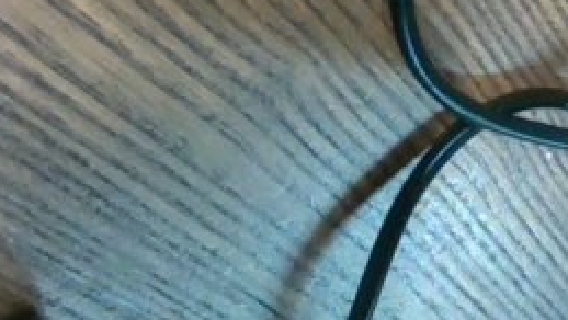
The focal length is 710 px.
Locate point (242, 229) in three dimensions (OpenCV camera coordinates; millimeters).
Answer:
(-6, 10, 111)

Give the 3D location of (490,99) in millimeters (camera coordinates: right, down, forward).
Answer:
(35, -10, 116)

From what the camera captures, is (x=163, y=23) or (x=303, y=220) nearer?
(x=163, y=23)

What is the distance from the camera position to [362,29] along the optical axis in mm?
102

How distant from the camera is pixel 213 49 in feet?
0.316

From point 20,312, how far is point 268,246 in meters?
0.035

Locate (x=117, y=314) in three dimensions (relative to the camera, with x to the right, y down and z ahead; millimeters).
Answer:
(-23, 22, 110)

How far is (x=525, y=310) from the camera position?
5.61 inches

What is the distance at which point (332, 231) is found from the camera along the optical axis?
116mm

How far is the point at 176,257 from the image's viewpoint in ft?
0.358

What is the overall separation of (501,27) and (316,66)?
32mm

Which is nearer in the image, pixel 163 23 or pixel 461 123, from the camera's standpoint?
pixel 163 23

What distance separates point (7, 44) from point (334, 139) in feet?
0.150

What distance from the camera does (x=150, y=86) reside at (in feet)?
0.315

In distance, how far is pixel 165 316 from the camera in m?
0.113

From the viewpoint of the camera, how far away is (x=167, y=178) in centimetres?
10.3

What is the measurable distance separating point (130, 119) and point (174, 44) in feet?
0.038

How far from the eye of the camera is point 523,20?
0.362 ft

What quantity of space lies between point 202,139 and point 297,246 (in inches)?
1.00

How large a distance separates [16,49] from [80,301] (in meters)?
0.038
